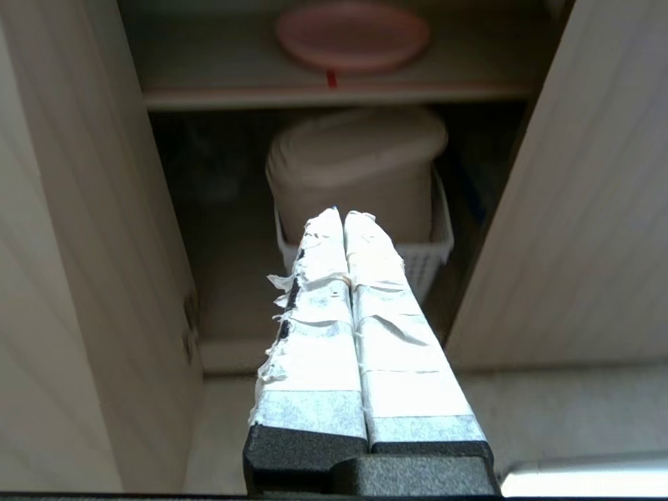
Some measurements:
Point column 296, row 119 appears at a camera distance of 66.9 cm.
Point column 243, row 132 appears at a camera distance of 107.1 cm.
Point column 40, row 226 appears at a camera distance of 31.5 cm.
